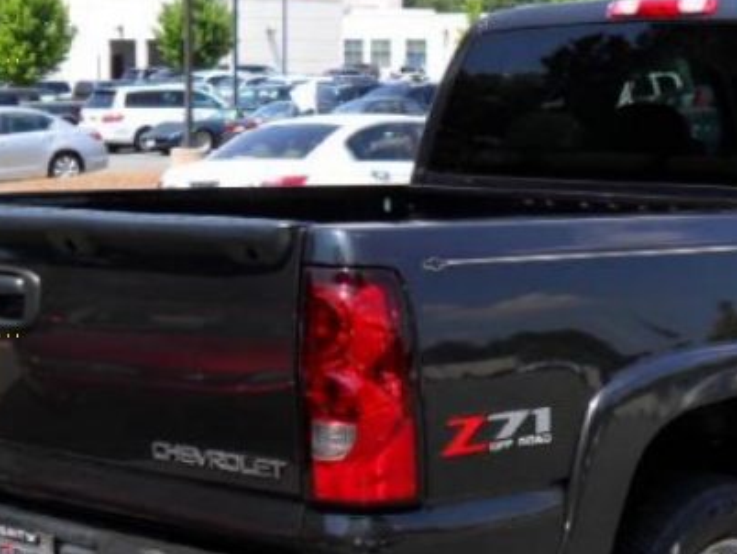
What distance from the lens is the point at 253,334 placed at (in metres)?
3.32

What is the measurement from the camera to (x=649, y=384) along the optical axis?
3641mm

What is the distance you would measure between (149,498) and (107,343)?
1.08 ft

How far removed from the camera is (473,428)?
334 cm

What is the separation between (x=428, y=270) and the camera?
3.30 metres

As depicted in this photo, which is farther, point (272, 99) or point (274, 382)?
point (272, 99)

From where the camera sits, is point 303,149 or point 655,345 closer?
point 655,345

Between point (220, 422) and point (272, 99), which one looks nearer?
point (220, 422)

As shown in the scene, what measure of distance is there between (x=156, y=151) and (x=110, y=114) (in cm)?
158

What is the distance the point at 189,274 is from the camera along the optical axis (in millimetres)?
3422

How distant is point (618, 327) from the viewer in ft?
11.9

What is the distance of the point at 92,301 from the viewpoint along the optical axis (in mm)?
3600

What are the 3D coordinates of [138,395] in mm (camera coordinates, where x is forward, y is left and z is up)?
(3540, 469, -243)

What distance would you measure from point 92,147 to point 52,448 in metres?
31.9

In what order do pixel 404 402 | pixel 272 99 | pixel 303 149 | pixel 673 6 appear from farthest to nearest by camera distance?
pixel 272 99 > pixel 303 149 > pixel 673 6 > pixel 404 402

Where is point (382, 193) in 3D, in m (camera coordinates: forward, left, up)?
(5.95, -0.05, 0.29)

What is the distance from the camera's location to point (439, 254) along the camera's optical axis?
332 centimetres

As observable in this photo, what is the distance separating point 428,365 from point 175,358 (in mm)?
532

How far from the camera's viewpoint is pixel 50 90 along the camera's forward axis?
57805mm

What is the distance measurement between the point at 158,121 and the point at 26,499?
43154 millimetres

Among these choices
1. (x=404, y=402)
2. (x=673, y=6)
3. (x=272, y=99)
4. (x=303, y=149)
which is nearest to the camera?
(x=404, y=402)

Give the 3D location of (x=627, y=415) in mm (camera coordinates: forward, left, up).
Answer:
(3592, -550, -294)

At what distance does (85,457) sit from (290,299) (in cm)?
69
